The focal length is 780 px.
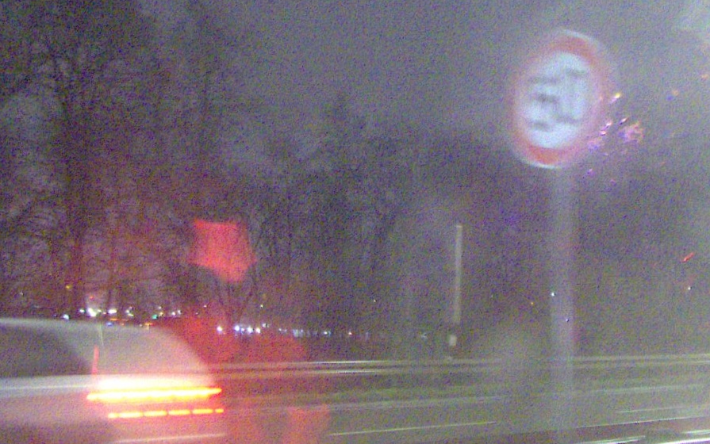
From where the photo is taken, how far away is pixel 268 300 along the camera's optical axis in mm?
19805

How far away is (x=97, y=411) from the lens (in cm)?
571

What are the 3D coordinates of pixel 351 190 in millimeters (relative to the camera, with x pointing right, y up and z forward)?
(-247, 1706, 46043)

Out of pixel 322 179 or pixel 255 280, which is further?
pixel 322 179

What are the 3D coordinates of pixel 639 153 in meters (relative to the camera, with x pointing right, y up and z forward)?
(1.56, 0.35, 4.35)

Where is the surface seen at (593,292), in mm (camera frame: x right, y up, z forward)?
(8207, -2333, 26786)

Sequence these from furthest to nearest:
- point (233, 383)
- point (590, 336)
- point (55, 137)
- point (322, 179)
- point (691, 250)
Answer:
1. point (322, 179)
2. point (691, 250)
3. point (590, 336)
4. point (55, 137)
5. point (233, 383)

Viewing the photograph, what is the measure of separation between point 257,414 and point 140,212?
54.1 feet

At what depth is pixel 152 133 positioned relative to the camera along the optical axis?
22.3 metres

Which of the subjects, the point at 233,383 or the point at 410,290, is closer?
the point at 233,383

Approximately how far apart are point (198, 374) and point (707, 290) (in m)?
27.7

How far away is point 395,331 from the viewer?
58.2ft

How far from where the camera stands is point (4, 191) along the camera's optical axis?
22.7 metres

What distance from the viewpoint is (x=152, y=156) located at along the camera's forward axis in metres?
22.5

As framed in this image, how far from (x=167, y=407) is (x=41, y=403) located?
0.93 metres

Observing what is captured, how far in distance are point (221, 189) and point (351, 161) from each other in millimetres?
25007

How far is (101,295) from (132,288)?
962mm

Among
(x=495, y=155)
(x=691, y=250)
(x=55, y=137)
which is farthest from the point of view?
(x=691, y=250)

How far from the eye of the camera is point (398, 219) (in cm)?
1761

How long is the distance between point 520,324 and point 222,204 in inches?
373

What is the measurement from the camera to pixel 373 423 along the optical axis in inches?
421

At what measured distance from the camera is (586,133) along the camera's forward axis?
4417mm

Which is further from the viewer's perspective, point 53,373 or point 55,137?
point 55,137
